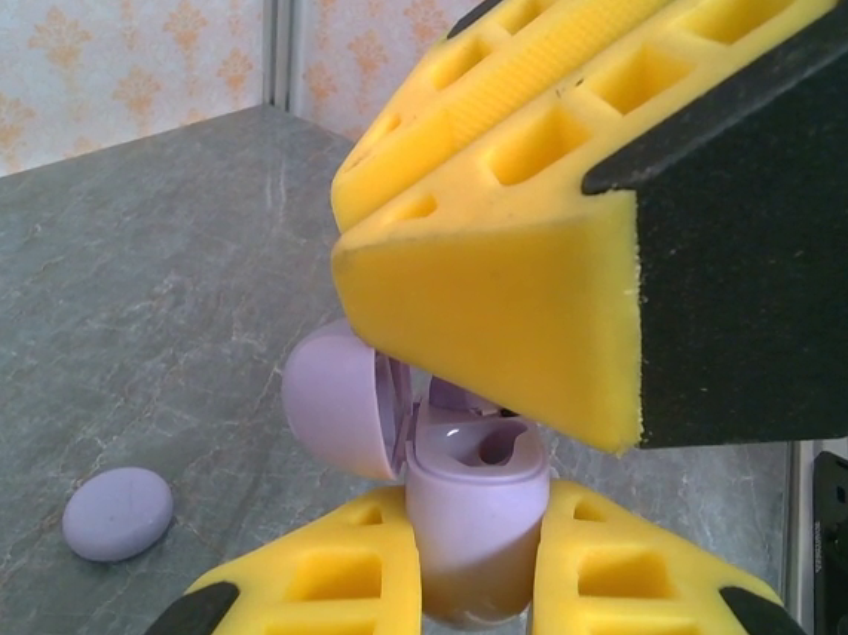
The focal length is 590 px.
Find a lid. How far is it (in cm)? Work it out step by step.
Pixel: (348, 392)
Edges: (282, 385), (412, 410)
Size in pixels = sqrt((412 - 282)^2 + (410 - 385)^2) = 132 px
Real size: about 1.9 cm
Distance from the camera = focal length * real size / size in pixels = 590 * 1.9 / 132 = 8.5 cm
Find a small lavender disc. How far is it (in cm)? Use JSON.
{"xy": [116, 514], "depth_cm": 29.2}
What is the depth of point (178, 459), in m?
0.346
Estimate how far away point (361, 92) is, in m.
0.767
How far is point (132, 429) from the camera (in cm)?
35.4
